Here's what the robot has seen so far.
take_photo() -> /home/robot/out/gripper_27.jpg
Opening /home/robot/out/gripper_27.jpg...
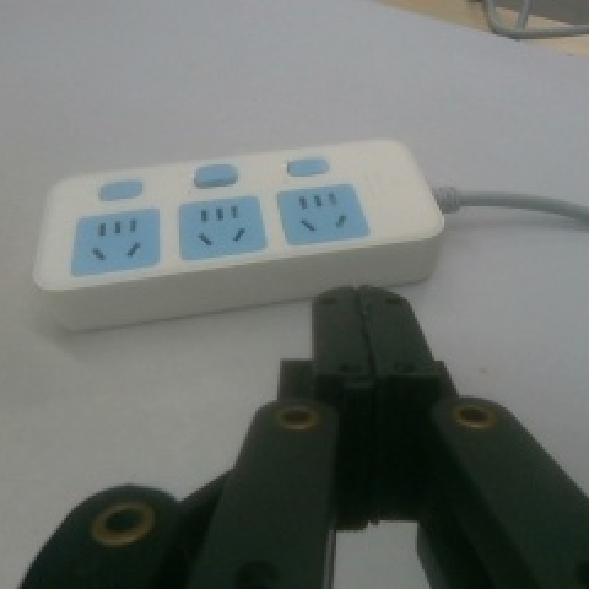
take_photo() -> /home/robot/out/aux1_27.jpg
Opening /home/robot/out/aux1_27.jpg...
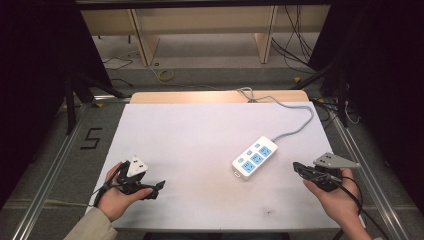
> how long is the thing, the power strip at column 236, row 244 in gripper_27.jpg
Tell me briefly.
Roughly 16.5 centimetres.
